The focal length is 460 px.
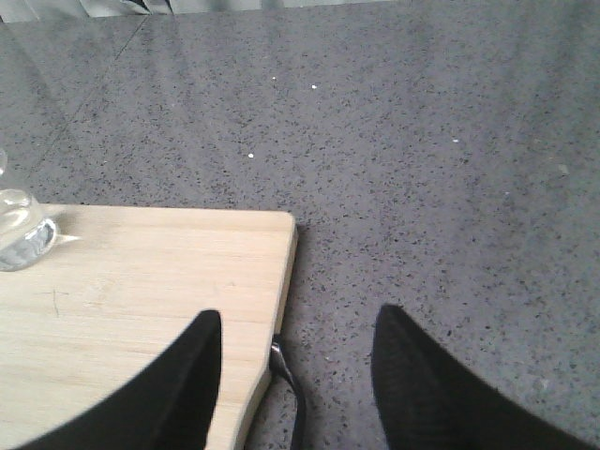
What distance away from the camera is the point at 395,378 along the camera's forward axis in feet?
0.326

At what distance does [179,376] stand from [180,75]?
1.371 feet

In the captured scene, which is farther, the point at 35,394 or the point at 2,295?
the point at 2,295

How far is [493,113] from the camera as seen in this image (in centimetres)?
36.1

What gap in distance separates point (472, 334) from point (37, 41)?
0.562 meters

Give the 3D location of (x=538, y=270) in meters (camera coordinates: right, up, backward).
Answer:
(0.132, -0.031, -0.260)

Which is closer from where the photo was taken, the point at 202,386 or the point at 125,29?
the point at 202,386

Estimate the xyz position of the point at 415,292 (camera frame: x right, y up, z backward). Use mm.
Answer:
(63, -44, -257)

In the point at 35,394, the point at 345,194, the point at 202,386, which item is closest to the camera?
the point at 202,386

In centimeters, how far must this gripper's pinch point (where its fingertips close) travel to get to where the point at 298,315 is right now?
14.0

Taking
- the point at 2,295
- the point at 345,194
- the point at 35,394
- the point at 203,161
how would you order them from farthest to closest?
the point at 203,161 > the point at 345,194 > the point at 2,295 > the point at 35,394

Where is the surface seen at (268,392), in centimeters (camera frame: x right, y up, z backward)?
(-1.7, -8.7, -22.6)

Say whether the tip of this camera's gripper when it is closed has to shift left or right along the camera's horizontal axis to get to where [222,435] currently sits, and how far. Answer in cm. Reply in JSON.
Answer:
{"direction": "left", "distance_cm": 3.5}

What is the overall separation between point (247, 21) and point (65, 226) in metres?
0.332

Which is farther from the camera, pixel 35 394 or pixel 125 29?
pixel 125 29

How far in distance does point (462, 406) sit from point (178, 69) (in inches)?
17.74

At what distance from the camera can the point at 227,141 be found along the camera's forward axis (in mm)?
372

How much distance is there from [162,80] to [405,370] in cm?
42.2

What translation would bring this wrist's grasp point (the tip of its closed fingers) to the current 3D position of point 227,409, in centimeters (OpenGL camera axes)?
(-3.4, -5.4, -8.8)

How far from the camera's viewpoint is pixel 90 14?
0.572 meters

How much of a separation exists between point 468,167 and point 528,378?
0.151 m

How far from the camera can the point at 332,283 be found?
0.875 feet

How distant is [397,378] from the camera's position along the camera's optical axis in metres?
0.098

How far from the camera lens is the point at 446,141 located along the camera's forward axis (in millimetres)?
344

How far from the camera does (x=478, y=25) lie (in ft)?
1.506

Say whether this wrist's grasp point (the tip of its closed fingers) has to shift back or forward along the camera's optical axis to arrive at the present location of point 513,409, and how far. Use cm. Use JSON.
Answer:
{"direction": "back", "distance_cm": 4.4}

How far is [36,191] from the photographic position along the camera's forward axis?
0.352m
